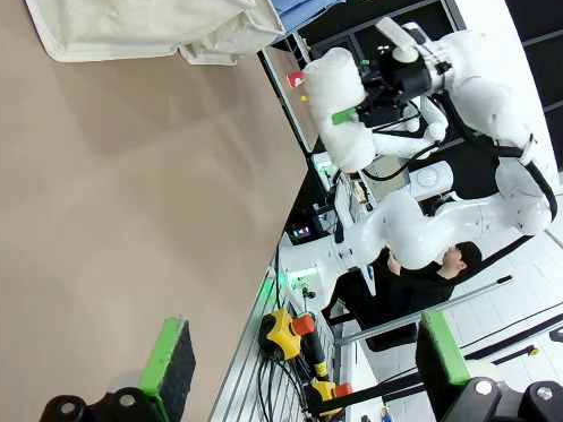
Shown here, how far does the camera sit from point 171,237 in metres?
0.379

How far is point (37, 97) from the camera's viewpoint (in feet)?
0.863

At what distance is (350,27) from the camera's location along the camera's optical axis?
3934 mm

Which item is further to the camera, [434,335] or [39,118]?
[39,118]

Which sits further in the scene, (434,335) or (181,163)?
(181,163)

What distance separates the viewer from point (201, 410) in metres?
0.309

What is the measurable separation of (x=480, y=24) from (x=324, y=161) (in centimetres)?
266.6

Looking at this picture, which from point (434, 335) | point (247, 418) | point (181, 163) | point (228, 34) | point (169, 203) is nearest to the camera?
point (434, 335)

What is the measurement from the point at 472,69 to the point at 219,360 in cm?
60.5

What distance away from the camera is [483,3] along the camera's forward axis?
133.15 inches

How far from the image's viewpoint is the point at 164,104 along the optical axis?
0.464m

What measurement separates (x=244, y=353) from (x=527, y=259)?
335.2 centimetres

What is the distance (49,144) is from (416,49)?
541mm

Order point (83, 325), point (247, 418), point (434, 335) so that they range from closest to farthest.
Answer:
point (434, 335)
point (83, 325)
point (247, 418)

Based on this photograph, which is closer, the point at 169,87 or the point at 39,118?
the point at 39,118

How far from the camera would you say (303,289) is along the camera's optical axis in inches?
40.01

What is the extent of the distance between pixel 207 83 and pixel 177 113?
0.545ft

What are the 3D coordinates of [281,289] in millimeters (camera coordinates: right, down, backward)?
(-1, 189, -981)

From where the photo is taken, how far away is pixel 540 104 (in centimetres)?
357.2

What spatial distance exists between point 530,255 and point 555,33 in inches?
91.84

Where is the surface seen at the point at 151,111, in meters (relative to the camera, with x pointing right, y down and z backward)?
(-0.144, -0.109, -0.428)

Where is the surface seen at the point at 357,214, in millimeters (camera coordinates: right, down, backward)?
(502, 22, -2686)

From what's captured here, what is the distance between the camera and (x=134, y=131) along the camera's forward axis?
0.380 metres
